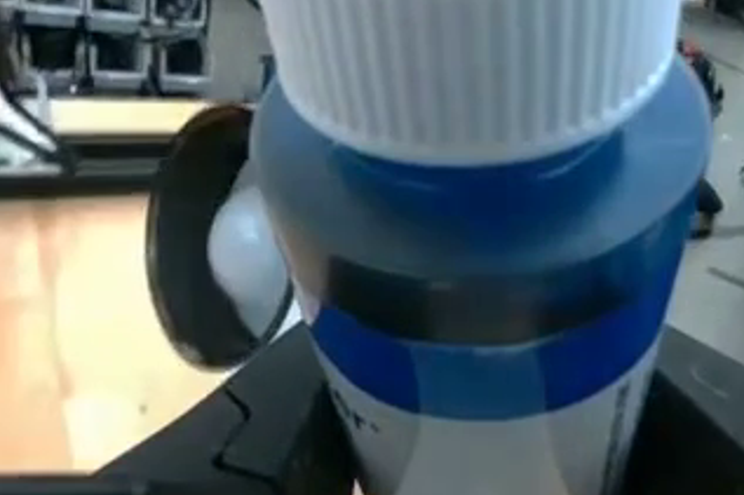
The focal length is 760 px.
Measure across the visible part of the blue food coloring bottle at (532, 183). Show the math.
Physical size ≈ 3.2 cm
Opposite edges: (264, 195), (703, 177)
Apparent size = √((703 - 264)² + (195 - 177)²) = 439 px
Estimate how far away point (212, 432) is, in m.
0.066
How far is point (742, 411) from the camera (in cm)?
7.0
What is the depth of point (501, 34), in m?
0.043
